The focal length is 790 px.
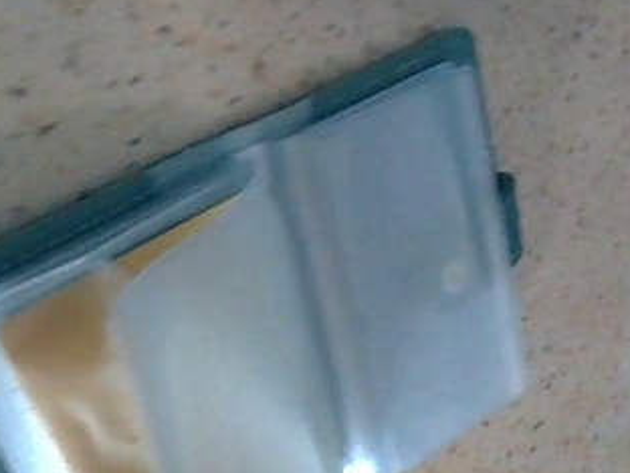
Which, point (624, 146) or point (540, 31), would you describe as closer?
point (540, 31)

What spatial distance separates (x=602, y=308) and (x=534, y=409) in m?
0.05

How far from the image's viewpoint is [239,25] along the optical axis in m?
0.17

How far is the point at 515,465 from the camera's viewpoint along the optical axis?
26.7 cm

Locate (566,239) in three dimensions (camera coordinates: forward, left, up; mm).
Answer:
(264, -85, -1)

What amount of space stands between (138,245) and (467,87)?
0.321 feet

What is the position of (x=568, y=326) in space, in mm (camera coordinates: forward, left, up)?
(275, -90, -32)

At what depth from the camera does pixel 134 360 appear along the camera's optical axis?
14.3cm

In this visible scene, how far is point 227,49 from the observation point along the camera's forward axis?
0.539 feet

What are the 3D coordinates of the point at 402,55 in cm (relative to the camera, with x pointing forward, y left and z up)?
(19.6, -2.2, 4.3)

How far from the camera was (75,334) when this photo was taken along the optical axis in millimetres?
137

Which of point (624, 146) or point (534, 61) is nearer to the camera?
point (534, 61)

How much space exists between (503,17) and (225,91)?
0.314 ft

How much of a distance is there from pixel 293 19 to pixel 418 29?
40 millimetres

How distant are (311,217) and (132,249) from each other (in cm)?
4.6

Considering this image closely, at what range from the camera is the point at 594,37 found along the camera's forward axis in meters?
0.26

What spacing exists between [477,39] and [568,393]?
0.453 feet

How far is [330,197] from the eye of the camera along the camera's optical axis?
0.579ft

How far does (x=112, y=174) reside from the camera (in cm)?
15.1

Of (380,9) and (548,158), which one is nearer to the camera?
(380,9)

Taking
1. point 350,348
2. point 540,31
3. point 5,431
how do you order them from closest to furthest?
point 5,431 < point 350,348 < point 540,31

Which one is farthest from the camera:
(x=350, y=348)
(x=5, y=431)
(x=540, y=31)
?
(x=540, y=31)

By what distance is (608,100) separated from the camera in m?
0.27
